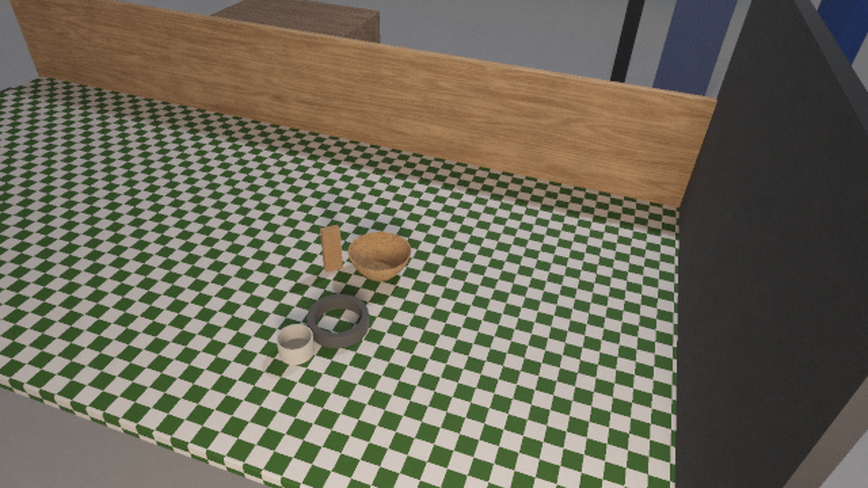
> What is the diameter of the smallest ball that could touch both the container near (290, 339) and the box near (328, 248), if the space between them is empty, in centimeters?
About 16 centimeters.
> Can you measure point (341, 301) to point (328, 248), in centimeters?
About 10 centimeters.
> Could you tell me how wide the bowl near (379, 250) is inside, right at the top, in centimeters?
About 11 centimeters.
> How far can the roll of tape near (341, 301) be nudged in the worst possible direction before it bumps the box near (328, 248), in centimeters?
About 9 centimeters.
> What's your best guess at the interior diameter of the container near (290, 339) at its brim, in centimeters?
About 5 centimeters.
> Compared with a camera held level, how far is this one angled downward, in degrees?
About 38°.
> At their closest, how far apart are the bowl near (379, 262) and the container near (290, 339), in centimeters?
About 14 centimeters.
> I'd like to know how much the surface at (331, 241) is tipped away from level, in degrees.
About 90°.
